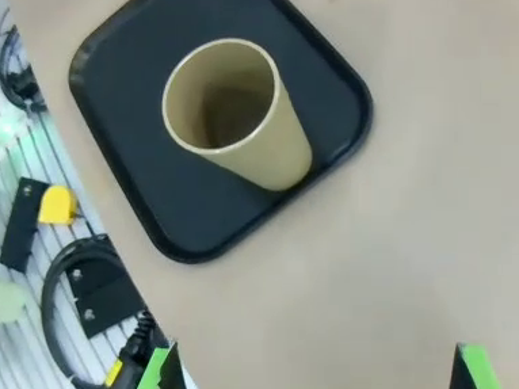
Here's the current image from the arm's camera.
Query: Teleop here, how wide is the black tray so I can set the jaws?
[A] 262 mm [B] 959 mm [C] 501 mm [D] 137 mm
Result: [A] 262 mm
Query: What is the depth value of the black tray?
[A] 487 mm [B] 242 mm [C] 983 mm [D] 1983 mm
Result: [A] 487 mm
